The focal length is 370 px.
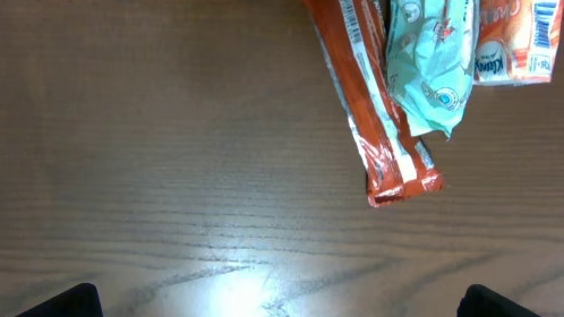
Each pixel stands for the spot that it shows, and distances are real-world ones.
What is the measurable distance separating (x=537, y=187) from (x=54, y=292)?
1.206ft

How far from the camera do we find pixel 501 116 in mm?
273

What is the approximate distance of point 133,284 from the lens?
10.12 inches

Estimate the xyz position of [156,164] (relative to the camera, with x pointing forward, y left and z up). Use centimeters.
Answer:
(24.6, 8.4, -0.4)

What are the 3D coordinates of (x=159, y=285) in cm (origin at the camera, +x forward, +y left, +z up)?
(26.0, 8.9, -9.2)

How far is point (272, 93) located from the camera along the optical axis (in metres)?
0.25

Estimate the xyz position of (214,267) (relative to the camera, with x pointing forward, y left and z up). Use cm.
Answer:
(26.3, 4.9, -7.9)

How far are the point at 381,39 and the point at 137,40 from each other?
15.1 cm

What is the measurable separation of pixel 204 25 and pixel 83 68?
0.265 ft

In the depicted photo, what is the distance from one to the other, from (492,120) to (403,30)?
109mm

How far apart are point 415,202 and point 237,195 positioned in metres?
0.13

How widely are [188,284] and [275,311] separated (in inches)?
2.72

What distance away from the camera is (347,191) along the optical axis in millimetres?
266

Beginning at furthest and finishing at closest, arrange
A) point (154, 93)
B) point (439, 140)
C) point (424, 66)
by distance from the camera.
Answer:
point (439, 140), point (154, 93), point (424, 66)

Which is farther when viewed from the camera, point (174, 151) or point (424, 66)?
point (174, 151)

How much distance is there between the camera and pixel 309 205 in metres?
0.26

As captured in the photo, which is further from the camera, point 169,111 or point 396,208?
point 396,208

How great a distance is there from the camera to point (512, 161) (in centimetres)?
27.9

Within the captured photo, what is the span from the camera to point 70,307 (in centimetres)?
8.1

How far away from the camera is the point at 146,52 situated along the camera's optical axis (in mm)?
234

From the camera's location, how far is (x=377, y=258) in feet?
0.91

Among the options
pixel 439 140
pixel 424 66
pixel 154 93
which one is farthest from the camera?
pixel 439 140

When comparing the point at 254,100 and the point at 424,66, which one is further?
the point at 254,100
